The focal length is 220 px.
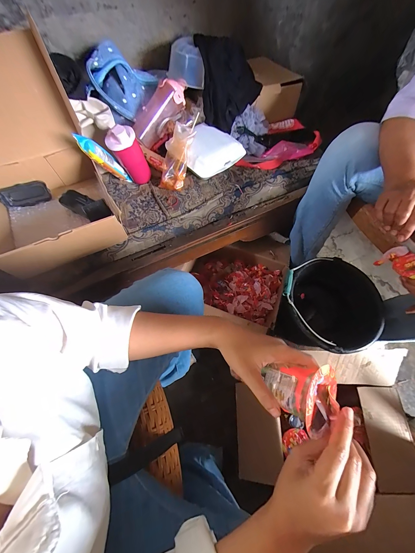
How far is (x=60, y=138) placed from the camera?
546mm

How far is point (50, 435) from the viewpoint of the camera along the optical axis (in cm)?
21.4

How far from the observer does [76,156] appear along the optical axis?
57.2cm

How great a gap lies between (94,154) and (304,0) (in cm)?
101.3

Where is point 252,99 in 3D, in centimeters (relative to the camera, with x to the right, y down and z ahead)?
(13.3, -52.7, 66.1)

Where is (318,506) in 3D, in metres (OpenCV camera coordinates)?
(0.092, 0.192, 0.186)

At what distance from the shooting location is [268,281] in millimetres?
803

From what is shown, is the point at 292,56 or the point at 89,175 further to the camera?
the point at 292,56

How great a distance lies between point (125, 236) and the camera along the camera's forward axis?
1.786ft

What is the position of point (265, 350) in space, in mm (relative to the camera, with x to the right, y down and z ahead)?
(69, 88, 264)

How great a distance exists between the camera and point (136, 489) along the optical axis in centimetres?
31.6

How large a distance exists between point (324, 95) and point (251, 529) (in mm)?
1698

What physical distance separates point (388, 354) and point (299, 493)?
0.565m

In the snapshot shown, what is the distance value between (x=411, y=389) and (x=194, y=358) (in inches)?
28.80

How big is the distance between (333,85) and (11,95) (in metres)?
1.430

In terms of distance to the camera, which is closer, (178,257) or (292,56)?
(178,257)

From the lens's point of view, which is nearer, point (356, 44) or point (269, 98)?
point (269, 98)

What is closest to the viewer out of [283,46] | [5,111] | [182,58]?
[5,111]

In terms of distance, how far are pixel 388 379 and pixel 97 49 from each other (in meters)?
1.185

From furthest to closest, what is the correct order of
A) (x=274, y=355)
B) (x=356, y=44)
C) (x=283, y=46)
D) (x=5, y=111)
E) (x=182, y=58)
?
(x=356, y=44) → (x=283, y=46) → (x=182, y=58) → (x=5, y=111) → (x=274, y=355)

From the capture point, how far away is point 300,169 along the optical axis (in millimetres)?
678

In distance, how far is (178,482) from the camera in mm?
410

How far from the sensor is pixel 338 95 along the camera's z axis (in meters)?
1.217
